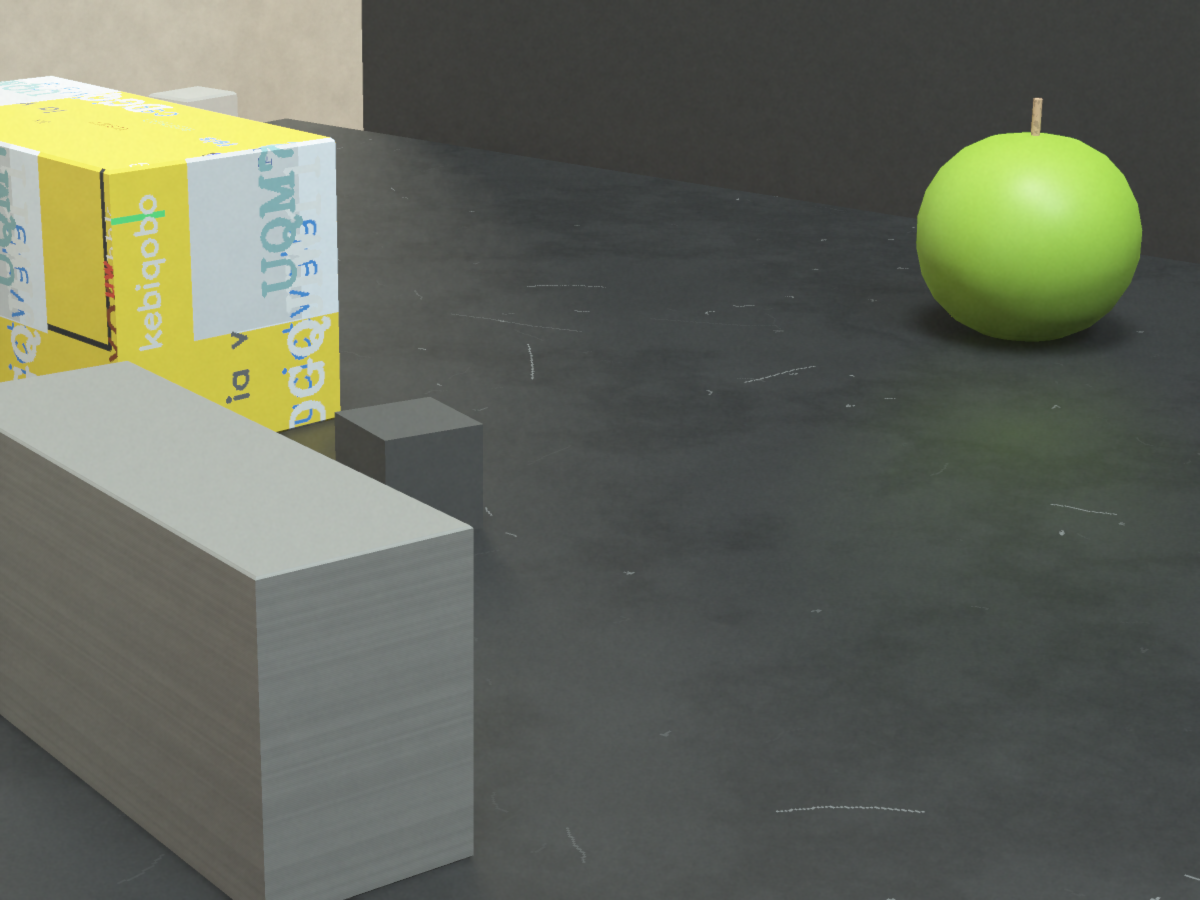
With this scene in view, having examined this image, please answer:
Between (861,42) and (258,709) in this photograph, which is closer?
(258,709)

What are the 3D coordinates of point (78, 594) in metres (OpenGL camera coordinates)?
(-0.083, -0.023, -0.372)

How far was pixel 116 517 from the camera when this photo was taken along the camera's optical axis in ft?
1.165

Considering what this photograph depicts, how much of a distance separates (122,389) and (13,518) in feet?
0.110

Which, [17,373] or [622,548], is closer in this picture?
[622,548]

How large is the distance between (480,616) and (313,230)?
14.1 centimetres

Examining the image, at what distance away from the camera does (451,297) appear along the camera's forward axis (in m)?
0.698

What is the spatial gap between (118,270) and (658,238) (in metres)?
0.289

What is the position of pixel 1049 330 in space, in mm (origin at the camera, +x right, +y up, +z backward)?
(125, 33, -644)

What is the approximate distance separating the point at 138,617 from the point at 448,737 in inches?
2.01

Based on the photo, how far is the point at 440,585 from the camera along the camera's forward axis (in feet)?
1.127

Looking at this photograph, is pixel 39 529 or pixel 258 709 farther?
pixel 39 529

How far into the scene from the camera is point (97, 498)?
1.179 ft

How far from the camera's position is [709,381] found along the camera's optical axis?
24.27 inches

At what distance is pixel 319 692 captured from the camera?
33.5cm

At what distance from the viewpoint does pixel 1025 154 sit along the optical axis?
63.6cm

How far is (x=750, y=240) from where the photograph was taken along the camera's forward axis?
0.779 m
